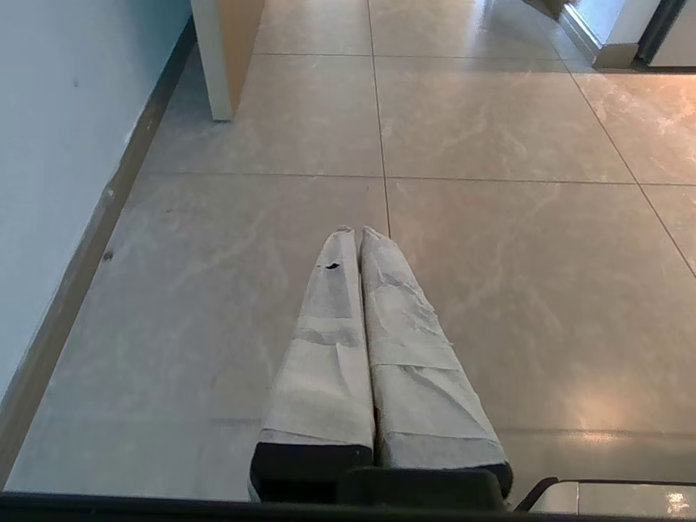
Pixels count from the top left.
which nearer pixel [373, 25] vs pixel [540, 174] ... Pixel [540, 174]
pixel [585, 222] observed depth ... 108.3 cm
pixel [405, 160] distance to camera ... 119.7 cm
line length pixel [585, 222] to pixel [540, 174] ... 17.3 cm
